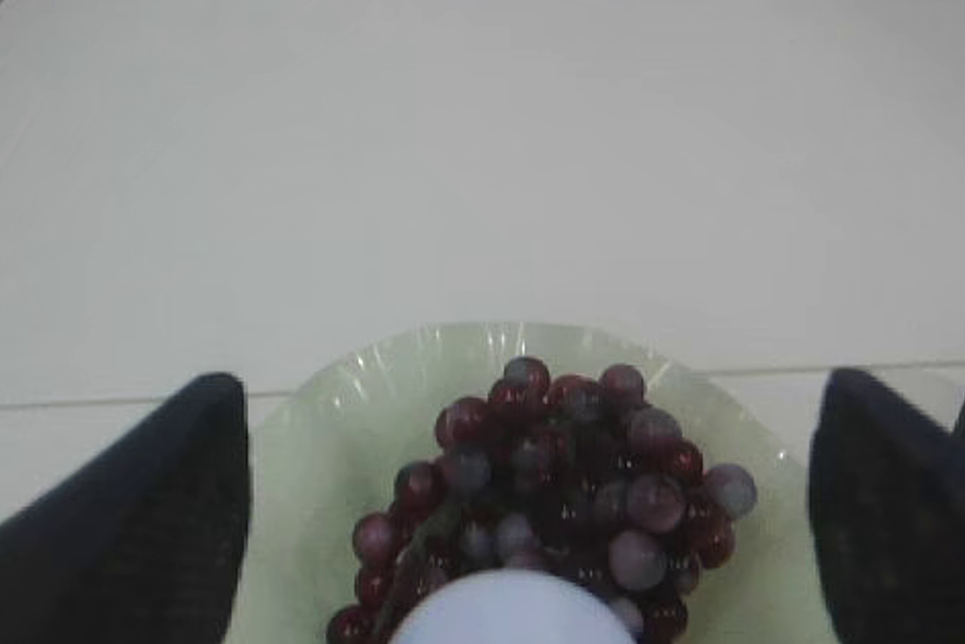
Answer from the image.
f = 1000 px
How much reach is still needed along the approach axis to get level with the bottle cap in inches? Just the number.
0.5
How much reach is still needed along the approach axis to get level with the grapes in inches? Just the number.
7.6
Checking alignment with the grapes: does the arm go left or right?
right
